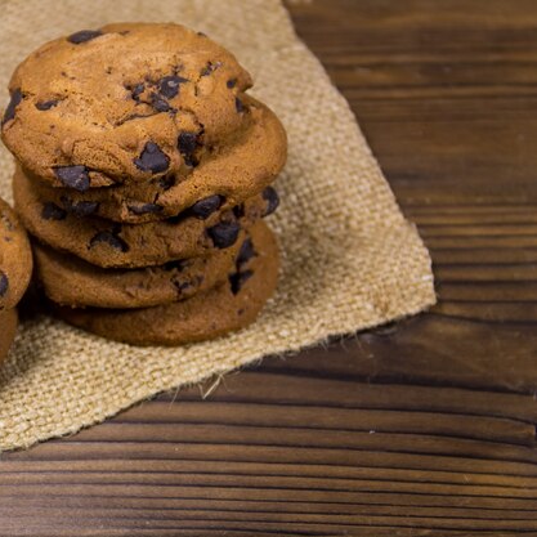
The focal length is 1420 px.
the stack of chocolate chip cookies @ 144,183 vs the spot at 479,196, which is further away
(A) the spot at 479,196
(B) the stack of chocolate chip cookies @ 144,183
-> A
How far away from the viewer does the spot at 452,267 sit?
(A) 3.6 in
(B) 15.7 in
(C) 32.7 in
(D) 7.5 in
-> B
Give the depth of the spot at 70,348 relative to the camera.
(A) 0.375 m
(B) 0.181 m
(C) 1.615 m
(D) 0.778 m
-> A
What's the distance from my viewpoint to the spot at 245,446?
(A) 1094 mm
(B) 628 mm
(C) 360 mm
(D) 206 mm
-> C
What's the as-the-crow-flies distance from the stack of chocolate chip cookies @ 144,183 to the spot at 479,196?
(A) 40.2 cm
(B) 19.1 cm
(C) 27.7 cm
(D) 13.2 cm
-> D
